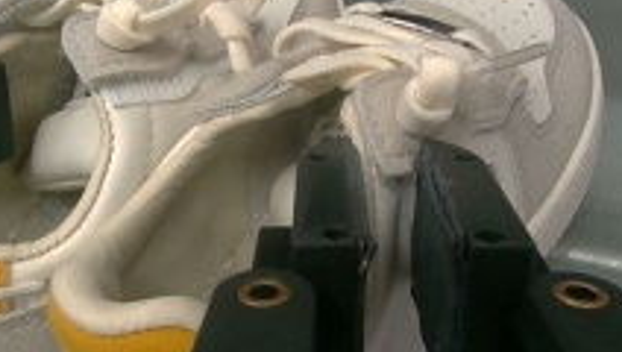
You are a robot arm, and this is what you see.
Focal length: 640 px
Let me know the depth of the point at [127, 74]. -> ~11.3 centimetres
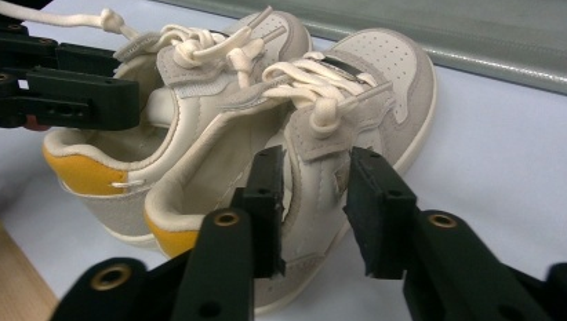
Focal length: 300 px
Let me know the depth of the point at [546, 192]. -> ~13.0 centimetres
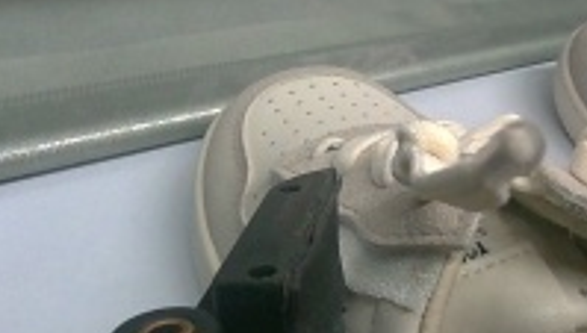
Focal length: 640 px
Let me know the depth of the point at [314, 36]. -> ~25.1 centimetres
